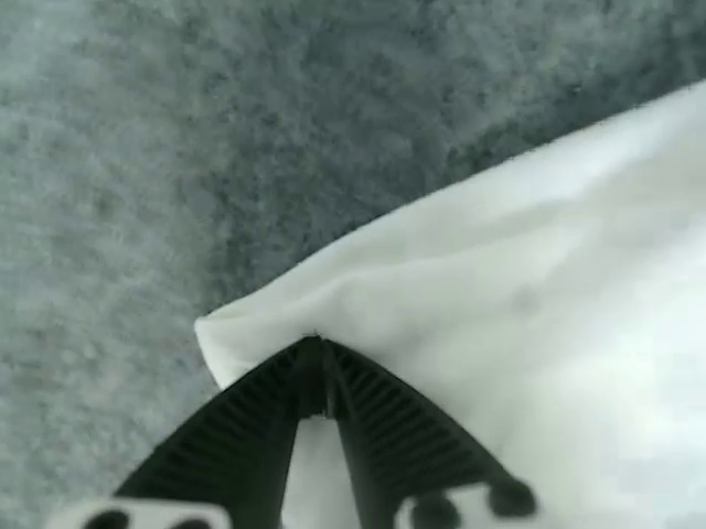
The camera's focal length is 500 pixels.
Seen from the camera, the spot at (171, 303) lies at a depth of 0.122 m.
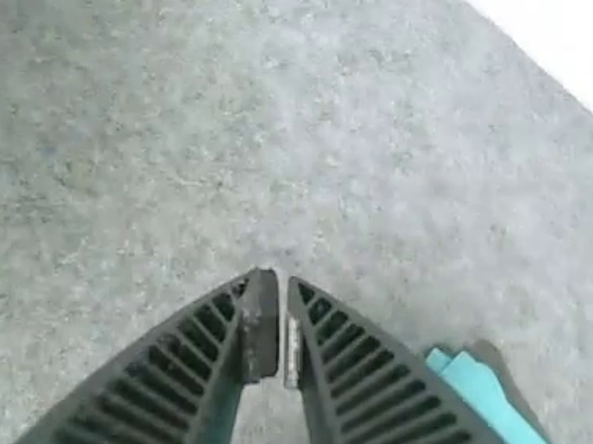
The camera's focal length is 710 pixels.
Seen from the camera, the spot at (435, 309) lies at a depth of 0.429 m.
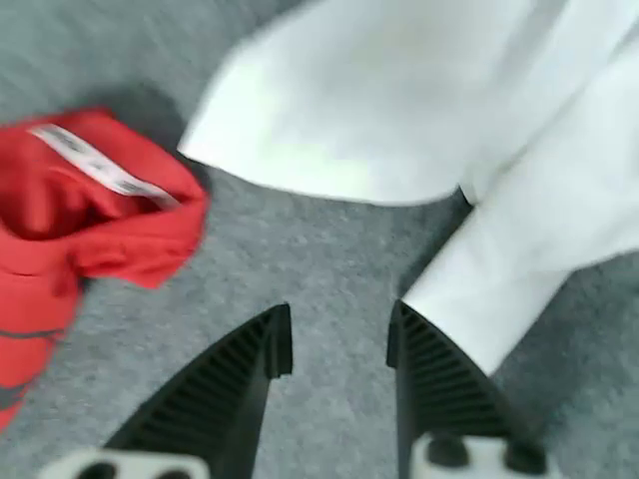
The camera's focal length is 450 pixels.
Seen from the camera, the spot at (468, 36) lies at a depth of 0.212 m.
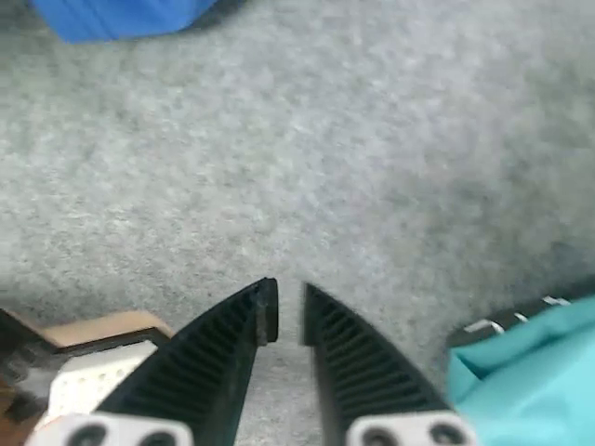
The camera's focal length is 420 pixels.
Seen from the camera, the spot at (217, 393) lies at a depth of 0.088 m.
